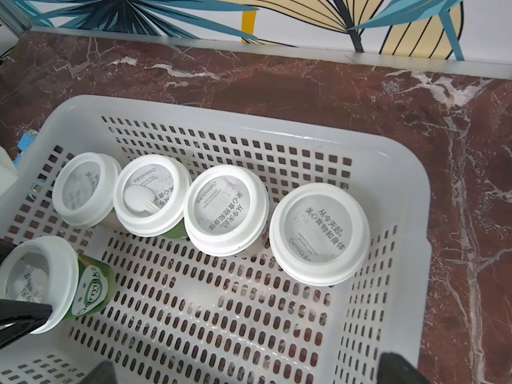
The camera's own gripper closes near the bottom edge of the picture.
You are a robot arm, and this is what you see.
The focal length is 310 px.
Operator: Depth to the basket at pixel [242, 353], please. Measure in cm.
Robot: about 28 cm
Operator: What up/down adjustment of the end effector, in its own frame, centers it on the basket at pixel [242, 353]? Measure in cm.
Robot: down: 16 cm
